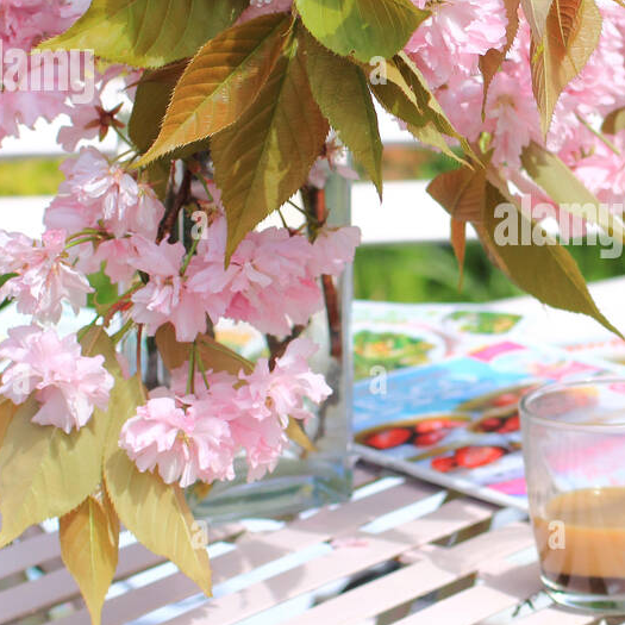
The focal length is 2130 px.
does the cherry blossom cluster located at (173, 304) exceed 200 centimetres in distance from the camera no
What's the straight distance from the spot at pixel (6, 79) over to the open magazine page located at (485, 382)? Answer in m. Roughly 0.408 metres.
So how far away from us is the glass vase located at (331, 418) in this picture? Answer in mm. 1008 millimetres or so.
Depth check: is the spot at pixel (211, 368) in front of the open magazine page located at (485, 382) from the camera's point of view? yes
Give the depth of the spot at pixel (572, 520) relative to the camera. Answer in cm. It's 91.1 centimetres away.
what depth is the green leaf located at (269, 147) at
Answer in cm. Depth: 77.0 centimetres.
